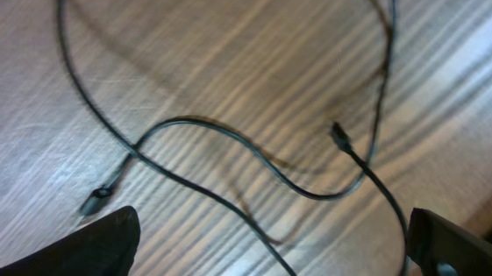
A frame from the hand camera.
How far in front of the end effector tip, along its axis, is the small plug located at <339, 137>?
90 mm forward.
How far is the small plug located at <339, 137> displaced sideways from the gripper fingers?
Around 39 mm to the right.
